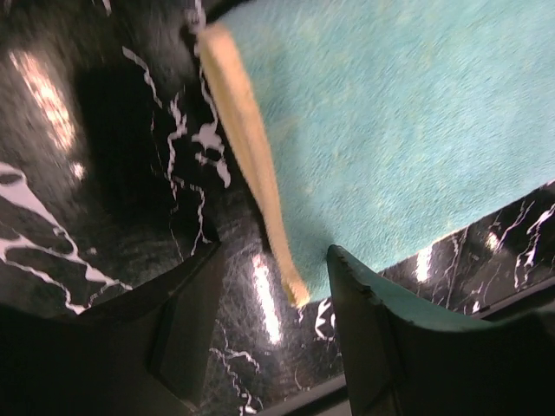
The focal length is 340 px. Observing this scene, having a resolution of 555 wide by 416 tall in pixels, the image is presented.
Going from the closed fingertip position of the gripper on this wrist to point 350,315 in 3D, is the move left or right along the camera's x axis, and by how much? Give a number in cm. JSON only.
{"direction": "right", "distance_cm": 2.5}

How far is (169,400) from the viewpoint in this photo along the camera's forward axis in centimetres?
8.6

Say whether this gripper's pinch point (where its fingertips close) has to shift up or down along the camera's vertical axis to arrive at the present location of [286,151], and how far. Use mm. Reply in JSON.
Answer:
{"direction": "up", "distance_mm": 41}

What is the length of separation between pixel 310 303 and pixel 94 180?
0.13m

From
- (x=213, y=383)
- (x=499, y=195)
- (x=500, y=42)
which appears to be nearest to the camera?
(x=500, y=42)

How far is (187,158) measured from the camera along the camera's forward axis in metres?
0.13

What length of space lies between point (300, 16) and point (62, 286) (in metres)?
0.13

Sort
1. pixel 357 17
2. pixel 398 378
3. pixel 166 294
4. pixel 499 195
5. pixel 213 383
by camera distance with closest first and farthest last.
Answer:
1. pixel 398 378
2. pixel 166 294
3. pixel 357 17
4. pixel 499 195
5. pixel 213 383

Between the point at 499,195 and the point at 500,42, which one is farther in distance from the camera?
the point at 499,195

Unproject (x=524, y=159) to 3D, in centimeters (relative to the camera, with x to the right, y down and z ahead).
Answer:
(12.0, -2.5, 16.3)

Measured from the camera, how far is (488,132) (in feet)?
0.50

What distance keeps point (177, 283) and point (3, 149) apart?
71 mm

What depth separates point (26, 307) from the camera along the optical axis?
0.437 ft

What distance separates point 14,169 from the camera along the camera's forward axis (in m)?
0.11

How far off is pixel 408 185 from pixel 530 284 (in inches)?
8.87

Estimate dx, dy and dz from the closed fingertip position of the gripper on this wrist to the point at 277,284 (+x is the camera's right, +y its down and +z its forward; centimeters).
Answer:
(0.1, 1.9, 2.9)

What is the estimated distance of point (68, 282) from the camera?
13.4 cm

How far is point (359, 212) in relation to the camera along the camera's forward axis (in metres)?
0.15

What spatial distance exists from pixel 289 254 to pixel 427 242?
0.238ft

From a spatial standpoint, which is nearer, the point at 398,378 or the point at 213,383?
the point at 398,378

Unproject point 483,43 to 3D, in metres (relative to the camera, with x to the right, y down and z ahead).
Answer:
(0.081, -0.066, 0.132)

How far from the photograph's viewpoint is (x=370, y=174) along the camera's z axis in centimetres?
13.9

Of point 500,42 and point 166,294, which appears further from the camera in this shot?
point 500,42

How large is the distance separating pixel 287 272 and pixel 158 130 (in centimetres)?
7.5

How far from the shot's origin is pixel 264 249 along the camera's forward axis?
163 millimetres

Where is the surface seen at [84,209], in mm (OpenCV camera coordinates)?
(-71, -1, 123)

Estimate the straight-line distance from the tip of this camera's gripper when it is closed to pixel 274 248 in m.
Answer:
0.02
